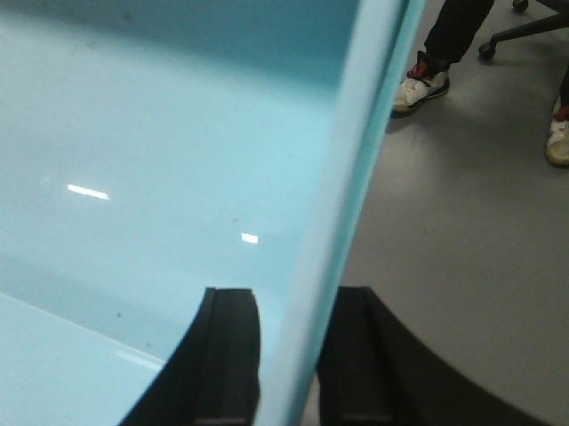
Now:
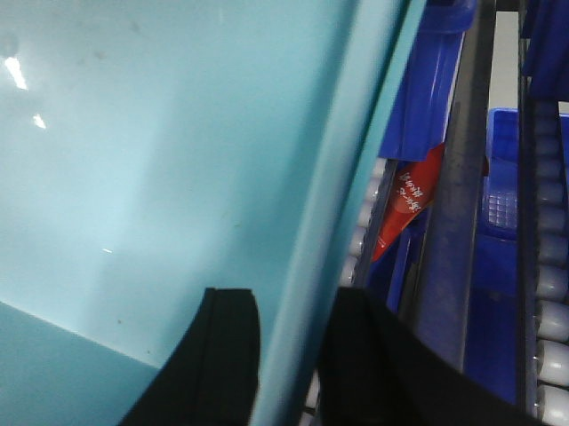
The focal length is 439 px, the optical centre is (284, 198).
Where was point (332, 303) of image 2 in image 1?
[333, 303]
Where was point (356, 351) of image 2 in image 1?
[357, 354]
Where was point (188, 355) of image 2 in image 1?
on the gripper
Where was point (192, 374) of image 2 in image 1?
on the gripper
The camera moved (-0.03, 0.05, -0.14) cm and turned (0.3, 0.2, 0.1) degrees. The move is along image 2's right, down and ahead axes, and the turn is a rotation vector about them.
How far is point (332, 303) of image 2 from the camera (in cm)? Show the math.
Match in image 1: (333, 303)
Lens distortion: small
Without the rotation = (333, 303) rotated by (-0.3, -0.2, -0.1) degrees = (332, 305)
Parallax in y = 305 - 303 = 2 px, too small to triangulate
Depth by eye ≈ 10.2 cm
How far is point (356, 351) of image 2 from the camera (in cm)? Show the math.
Match in image 1: (357, 354)
Lens distortion: small
Without the rotation = (357, 354) rotated by (-0.3, -0.2, -0.1) degrees = (356, 356)
Parallax in y = 356 - 351 = 5 px, too small to triangulate
Depth by eye ≈ 8.8 cm
